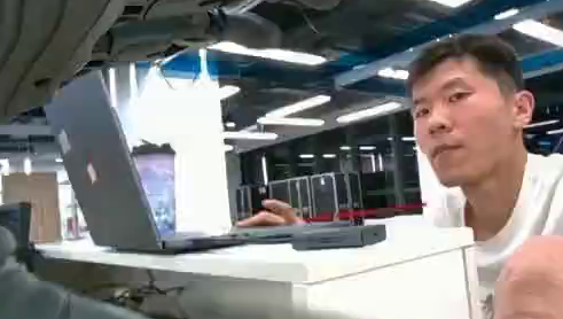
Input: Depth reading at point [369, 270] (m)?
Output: 0.371
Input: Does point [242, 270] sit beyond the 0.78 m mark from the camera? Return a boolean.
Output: False
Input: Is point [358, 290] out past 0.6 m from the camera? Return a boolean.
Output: False
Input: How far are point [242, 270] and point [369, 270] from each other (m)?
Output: 0.097
